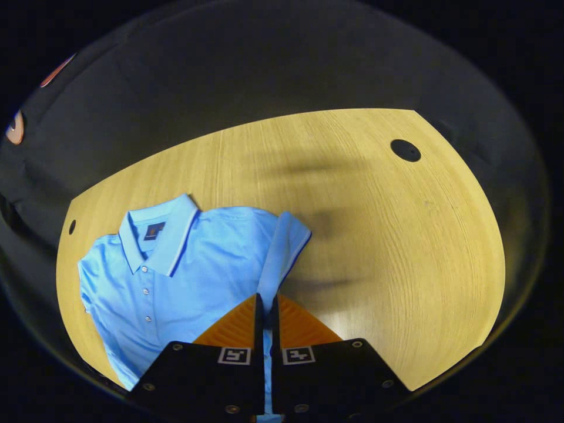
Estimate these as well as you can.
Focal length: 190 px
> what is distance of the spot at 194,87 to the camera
Around 20 cm.
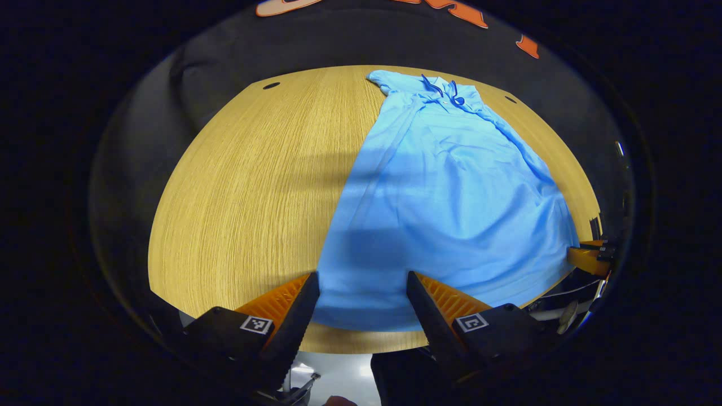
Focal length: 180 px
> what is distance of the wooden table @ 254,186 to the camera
Around 19 cm.
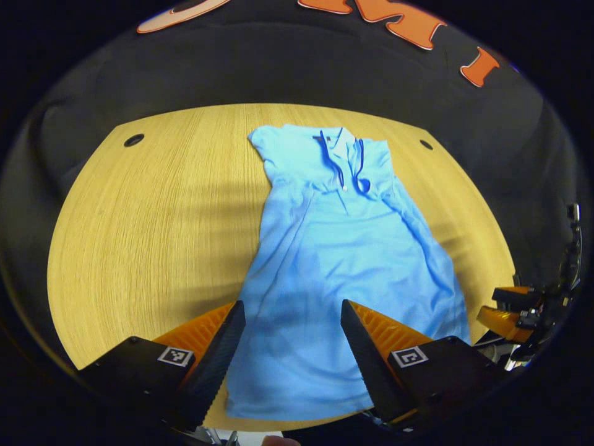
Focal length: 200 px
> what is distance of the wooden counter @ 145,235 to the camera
Around 21 cm.
